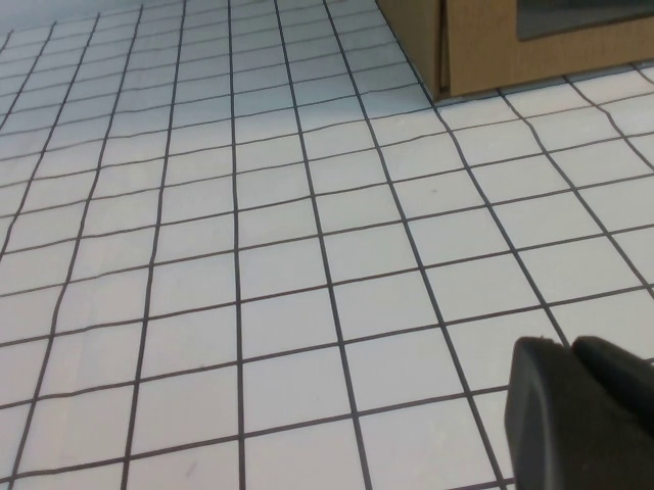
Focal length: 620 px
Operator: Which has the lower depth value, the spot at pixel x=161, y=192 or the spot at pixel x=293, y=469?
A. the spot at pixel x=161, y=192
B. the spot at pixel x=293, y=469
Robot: B
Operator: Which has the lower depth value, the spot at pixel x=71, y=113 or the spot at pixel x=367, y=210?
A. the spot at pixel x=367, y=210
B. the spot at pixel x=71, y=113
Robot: A
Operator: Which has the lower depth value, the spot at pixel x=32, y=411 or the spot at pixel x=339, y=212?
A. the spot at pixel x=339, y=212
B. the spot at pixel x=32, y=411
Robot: B
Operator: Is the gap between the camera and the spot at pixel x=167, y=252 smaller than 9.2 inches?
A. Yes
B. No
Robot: B
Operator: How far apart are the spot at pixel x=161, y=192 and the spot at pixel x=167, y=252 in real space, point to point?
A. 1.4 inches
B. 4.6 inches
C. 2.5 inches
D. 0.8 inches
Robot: C
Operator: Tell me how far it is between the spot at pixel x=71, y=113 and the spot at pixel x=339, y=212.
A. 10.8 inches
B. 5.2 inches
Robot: A
